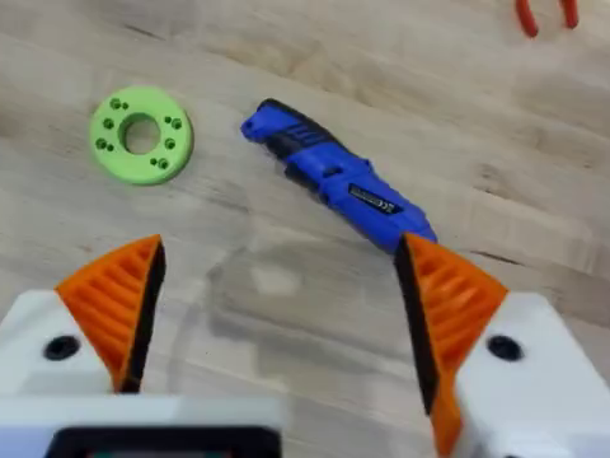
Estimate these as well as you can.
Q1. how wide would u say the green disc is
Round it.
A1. Around 9 cm.

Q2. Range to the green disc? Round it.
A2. Around 42 cm.

